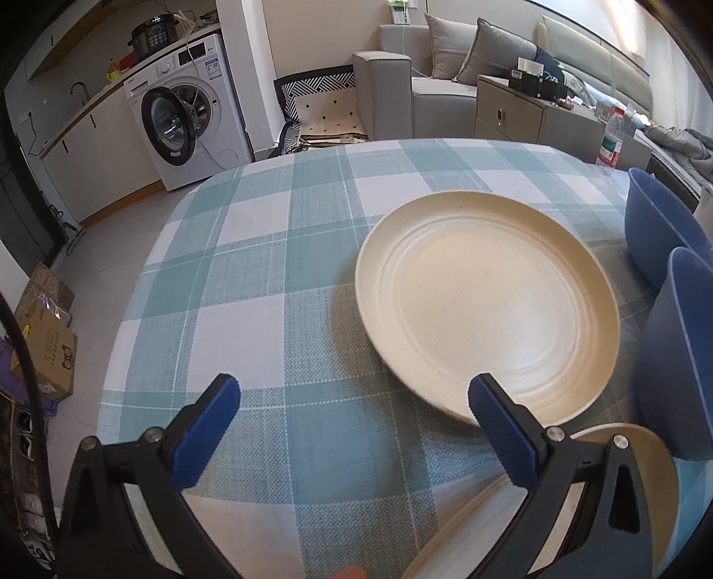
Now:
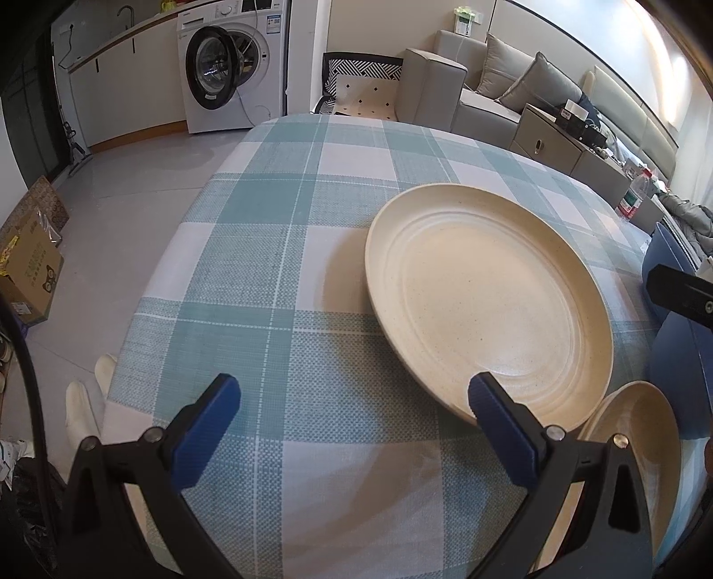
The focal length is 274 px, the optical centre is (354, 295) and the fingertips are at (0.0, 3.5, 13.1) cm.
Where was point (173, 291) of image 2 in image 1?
[118, 384]
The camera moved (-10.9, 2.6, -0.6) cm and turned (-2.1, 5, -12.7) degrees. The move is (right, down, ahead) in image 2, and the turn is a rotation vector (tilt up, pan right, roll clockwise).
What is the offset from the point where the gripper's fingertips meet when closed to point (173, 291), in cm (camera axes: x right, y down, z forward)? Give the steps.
In image 1: (118, 384)
Lens distortion: too large to triangulate
Estimated depth ~ 14.9 cm
Right of the camera ~ -11.7 cm
Down from the camera ~ -0.3 cm
Offset = (right, down, depth) - fingertips = (-11.7, -0.3, 14.9) - (0.0, 3.5, 13.1) = (-11.7, -3.8, 1.8) cm
If I closed now, would that point be between the fingertips? no
